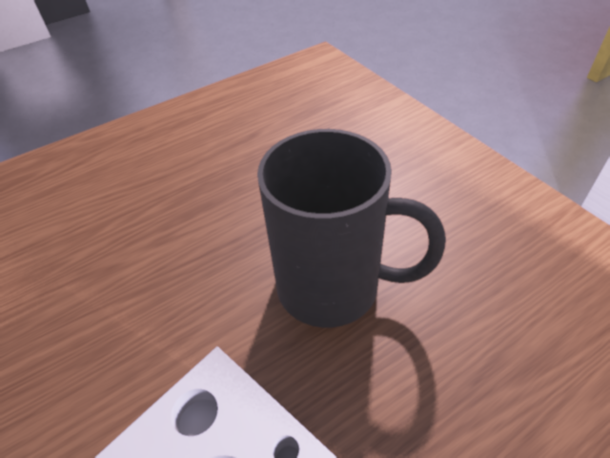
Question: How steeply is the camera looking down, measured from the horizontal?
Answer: 48°

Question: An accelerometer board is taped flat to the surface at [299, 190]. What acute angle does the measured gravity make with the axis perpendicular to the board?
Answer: 90°

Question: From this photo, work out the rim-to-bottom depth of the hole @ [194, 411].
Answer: 1.4 centimetres

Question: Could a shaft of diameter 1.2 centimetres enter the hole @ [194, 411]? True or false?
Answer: true

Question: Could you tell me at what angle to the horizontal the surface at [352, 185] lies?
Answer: 90°

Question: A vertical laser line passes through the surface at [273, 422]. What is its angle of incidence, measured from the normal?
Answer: 0°

